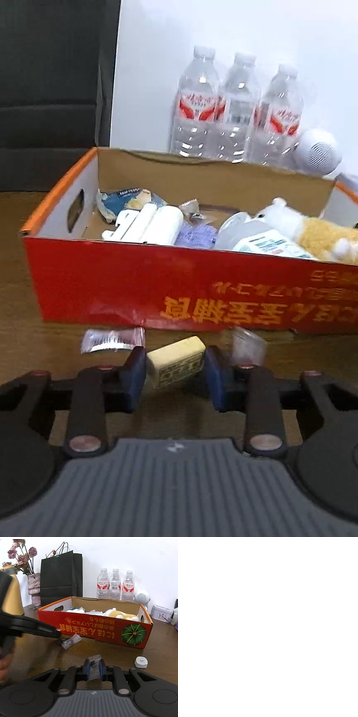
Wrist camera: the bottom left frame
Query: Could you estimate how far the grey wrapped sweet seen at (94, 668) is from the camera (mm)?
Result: 128 mm.
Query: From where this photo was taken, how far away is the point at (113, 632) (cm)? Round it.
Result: I'd say 24 cm.
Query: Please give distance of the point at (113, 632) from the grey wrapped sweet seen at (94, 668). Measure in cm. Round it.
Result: 13 cm
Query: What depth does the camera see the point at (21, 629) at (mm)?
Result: The point at (21, 629) sits about 133 mm away.
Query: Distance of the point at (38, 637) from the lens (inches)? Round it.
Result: 11 in from the camera.
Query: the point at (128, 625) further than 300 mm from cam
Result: No.
